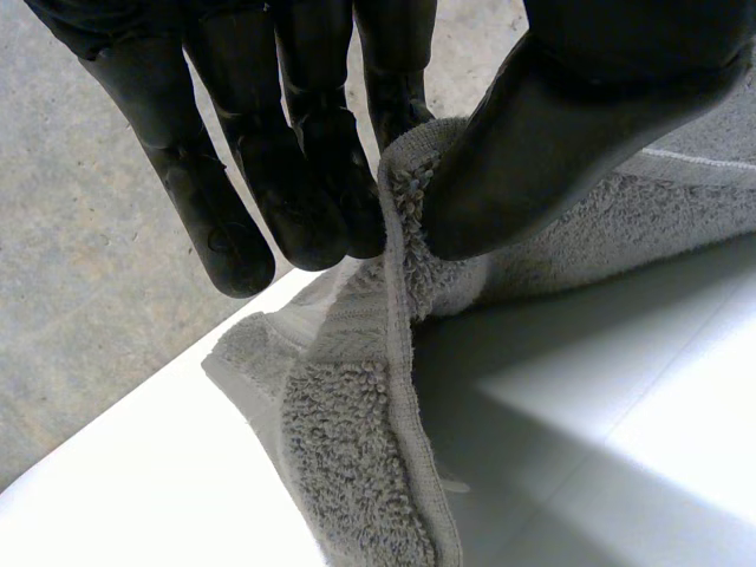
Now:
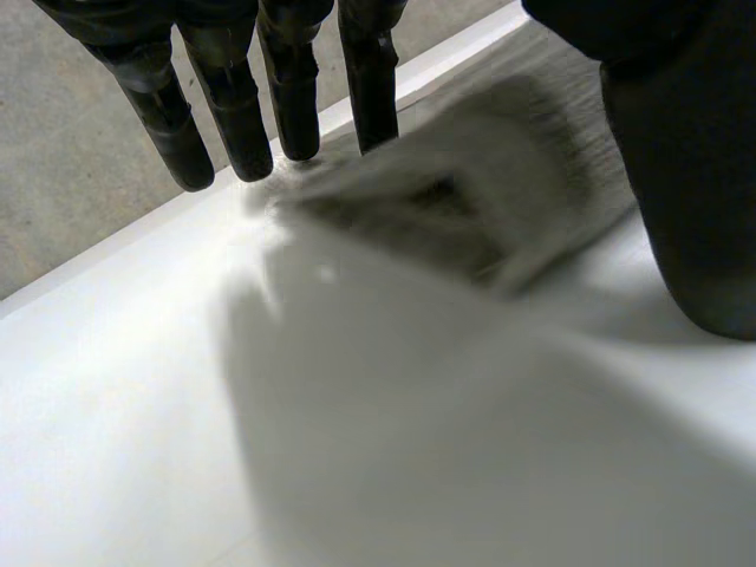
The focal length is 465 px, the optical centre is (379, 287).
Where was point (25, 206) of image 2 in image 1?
[41, 383]
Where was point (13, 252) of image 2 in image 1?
[29, 428]
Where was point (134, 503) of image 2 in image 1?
out of view
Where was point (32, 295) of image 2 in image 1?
[47, 473]
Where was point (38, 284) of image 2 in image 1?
[52, 457]
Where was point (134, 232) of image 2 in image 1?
[143, 396]
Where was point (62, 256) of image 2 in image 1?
[75, 426]
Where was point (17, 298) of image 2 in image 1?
[32, 476]
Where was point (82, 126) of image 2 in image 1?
[93, 304]
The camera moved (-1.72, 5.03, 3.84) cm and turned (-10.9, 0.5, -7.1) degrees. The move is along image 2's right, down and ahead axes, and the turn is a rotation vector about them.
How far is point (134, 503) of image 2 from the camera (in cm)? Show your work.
Match in image 1: out of view, so can't triangulate
Depth ≈ 19.8 cm
